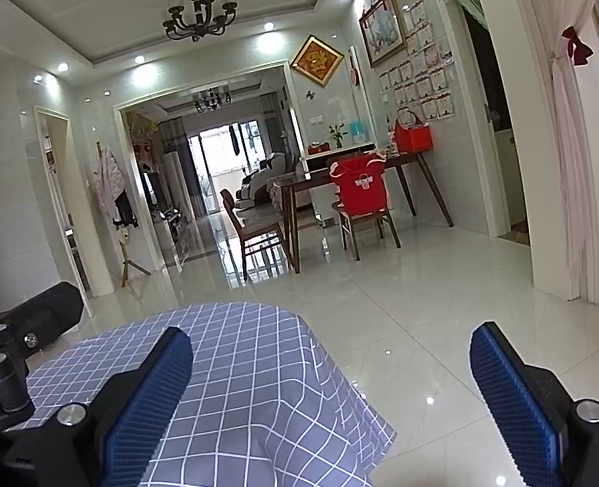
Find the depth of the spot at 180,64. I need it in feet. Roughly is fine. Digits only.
15
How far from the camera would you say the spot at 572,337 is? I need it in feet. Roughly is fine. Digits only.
5
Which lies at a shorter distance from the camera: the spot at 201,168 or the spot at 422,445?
spot at 422,445
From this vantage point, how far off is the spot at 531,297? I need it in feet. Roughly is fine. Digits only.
6
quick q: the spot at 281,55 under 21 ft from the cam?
yes
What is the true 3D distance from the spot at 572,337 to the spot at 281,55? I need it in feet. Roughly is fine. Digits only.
15
